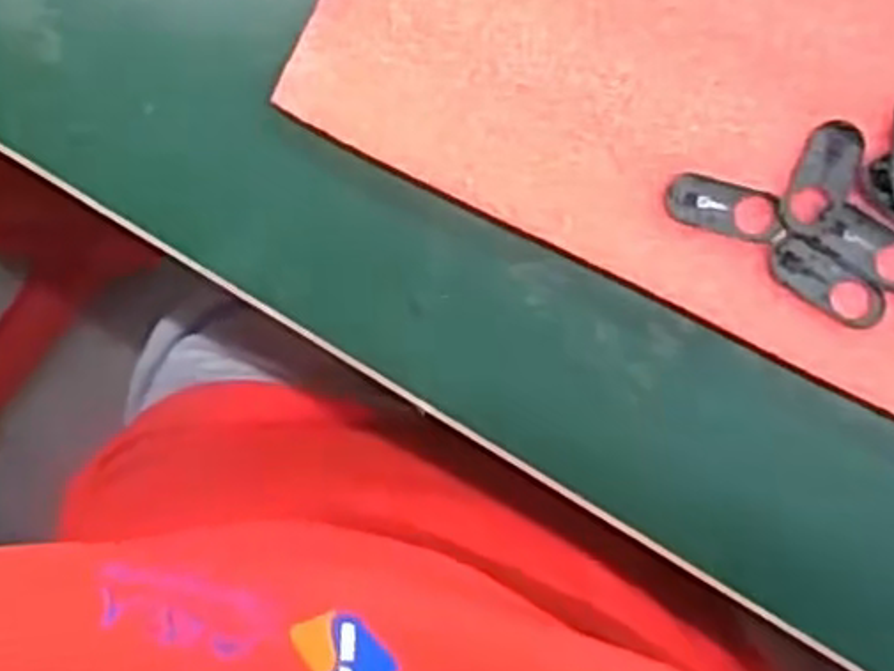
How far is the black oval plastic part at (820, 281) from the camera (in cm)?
30.3
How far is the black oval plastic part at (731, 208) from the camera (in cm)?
30.8
